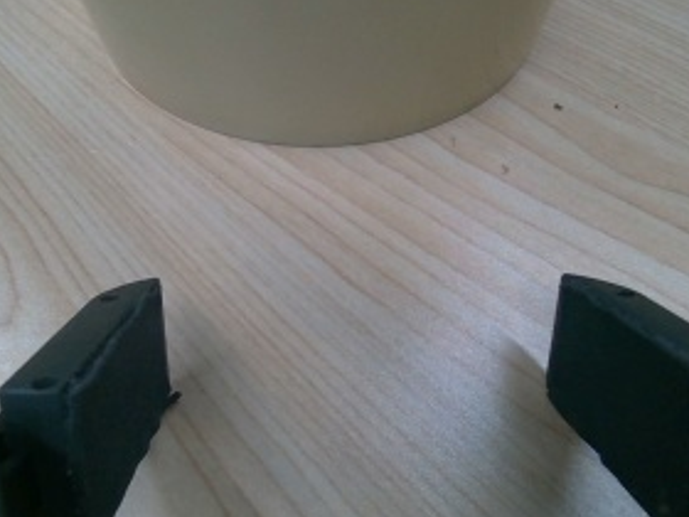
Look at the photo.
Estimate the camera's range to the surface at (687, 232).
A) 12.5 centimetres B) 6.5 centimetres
A) 12.5 centimetres
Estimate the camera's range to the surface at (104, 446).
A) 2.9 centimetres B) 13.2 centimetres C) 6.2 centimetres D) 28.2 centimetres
C) 6.2 centimetres
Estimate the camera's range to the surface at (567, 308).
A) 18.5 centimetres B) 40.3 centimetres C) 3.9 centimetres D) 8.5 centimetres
D) 8.5 centimetres
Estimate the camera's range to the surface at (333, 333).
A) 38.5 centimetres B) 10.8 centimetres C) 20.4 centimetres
B) 10.8 centimetres
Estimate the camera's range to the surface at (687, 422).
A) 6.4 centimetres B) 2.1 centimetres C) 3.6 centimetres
A) 6.4 centimetres
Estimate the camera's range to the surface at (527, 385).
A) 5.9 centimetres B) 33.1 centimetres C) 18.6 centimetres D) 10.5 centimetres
D) 10.5 centimetres
